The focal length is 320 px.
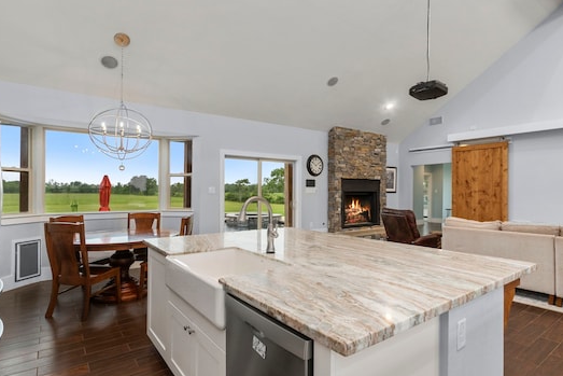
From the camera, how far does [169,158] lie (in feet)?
18.8

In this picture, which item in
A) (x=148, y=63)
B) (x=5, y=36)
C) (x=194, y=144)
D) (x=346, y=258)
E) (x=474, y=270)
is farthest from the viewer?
(x=194, y=144)

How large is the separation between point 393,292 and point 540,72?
701cm

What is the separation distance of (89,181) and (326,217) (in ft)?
15.1

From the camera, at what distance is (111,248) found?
3378mm

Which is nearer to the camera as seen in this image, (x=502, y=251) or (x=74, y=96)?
(x=502, y=251)

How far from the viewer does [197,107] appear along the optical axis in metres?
5.38

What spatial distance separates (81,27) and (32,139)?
2048mm

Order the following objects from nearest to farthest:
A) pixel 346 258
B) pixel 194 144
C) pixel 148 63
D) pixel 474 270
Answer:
pixel 474 270, pixel 346 258, pixel 148 63, pixel 194 144

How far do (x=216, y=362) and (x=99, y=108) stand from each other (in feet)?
14.4

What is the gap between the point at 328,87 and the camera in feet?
18.8

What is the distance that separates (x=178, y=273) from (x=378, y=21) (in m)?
4.48

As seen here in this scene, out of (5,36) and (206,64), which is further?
(206,64)

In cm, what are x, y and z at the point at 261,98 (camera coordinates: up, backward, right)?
(157, -558, -35)

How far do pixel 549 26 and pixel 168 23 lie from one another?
6.74 m

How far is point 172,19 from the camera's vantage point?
12.3 ft

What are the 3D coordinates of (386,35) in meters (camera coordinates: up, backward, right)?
(2.40, -4.91, 1.66)

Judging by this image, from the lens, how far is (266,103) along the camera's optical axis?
227 inches

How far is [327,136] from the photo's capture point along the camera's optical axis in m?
7.24

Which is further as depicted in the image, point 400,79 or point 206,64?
point 400,79

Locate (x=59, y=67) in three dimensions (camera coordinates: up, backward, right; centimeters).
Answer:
(149, -403, -273)

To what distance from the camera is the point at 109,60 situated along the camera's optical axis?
4.10 meters

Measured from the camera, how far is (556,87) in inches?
225
